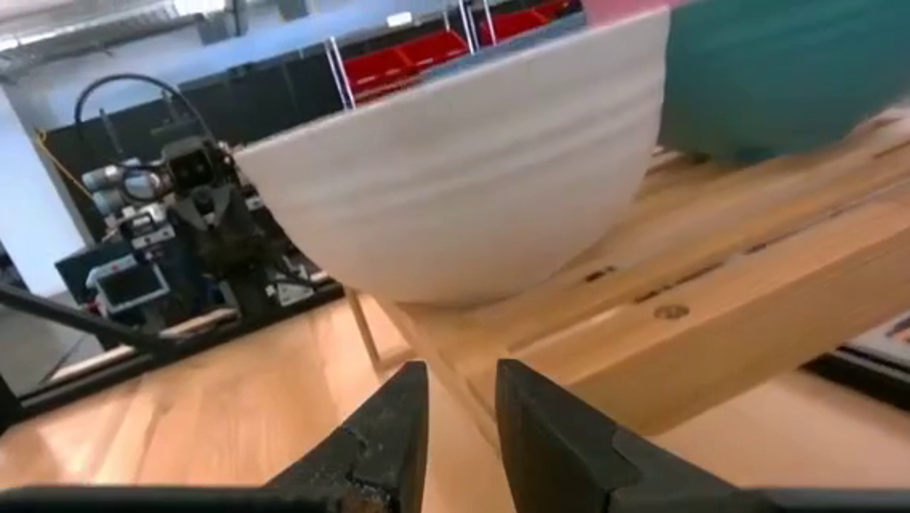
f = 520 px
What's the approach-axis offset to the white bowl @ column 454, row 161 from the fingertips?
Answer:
0.030 metres
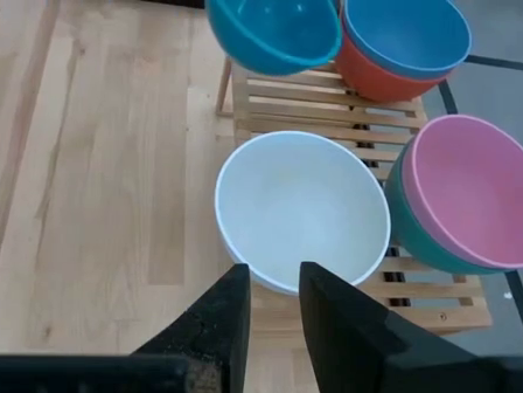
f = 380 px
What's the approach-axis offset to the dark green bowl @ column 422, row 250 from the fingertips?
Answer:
0.207 metres
